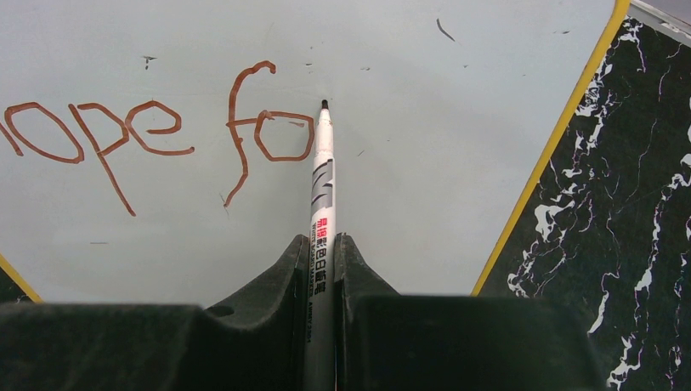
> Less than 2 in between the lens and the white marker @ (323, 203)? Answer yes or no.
No.
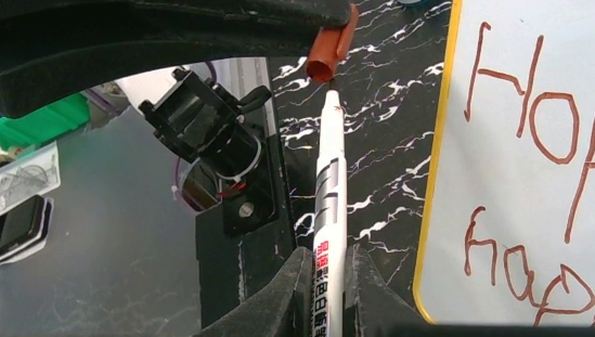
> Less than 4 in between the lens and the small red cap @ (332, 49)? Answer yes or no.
No.
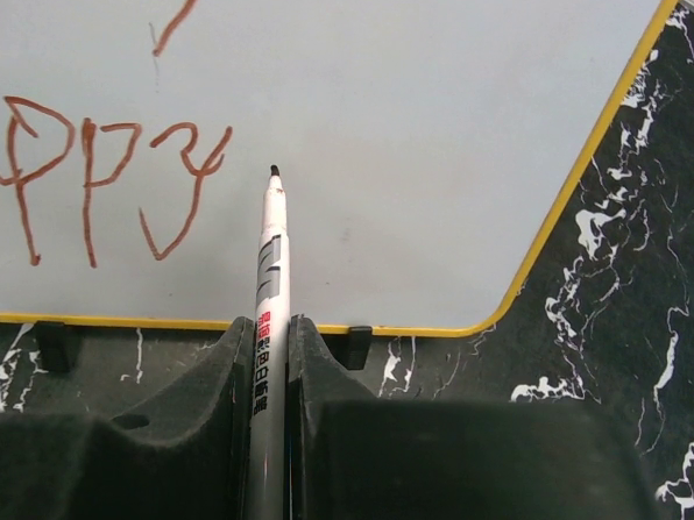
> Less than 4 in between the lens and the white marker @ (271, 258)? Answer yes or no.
No.
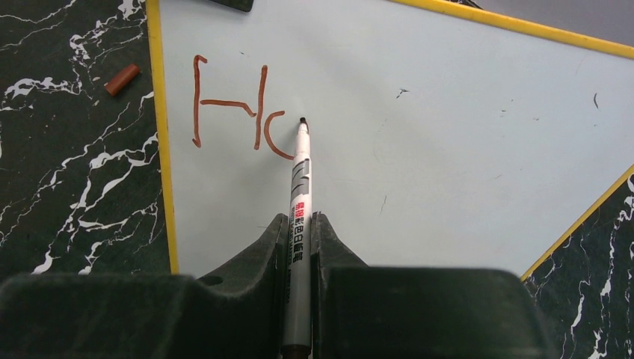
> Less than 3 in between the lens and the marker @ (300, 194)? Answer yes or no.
No.
